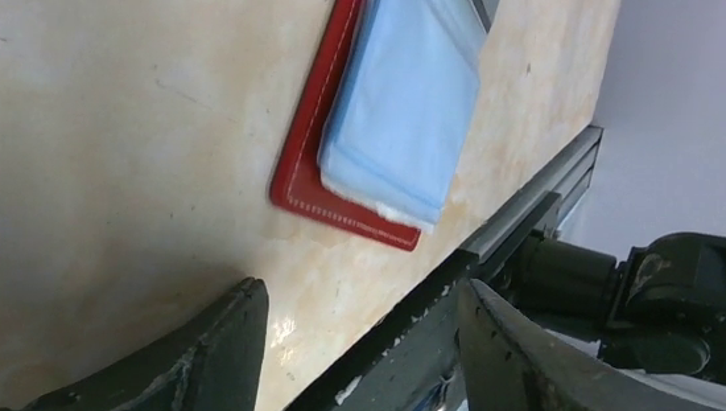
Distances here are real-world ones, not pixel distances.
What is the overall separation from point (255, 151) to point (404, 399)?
0.622ft

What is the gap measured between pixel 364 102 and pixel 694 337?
0.885ft

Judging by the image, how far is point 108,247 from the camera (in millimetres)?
108

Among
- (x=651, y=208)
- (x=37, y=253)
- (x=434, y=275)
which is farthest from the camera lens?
(x=651, y=208)

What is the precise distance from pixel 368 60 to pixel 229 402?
0.093m

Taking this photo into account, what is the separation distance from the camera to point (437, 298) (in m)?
0.294

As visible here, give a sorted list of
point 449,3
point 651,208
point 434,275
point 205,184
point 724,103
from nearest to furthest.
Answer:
point 205,184 → point 449,3 → point 434,275 → point 724,103 → point 651,208

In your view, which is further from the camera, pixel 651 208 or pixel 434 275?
pixel 651 208

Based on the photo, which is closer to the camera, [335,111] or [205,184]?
[205,184]

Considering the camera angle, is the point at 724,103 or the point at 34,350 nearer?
the point at 34,350

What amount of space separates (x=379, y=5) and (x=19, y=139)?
0.095 metres

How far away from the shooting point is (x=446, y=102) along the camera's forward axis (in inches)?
8.16

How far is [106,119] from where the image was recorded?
0.331 ft

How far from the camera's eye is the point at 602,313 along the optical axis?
1.187 ft

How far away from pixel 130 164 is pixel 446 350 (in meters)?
0.252

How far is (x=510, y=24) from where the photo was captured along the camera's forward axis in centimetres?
28.0

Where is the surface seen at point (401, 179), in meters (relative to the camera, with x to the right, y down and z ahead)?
(0.013, -0.009, 0.188)

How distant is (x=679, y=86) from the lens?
23.75 inches

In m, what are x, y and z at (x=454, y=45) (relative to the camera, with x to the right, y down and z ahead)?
(0.032, -0.056, 0.203)

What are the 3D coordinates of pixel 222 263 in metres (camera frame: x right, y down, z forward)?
(-0.034, 0.014, 0.139)

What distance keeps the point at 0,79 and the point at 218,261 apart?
2.58 inches

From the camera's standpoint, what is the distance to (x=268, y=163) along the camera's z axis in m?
0.144

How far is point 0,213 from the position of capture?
0.089 meters
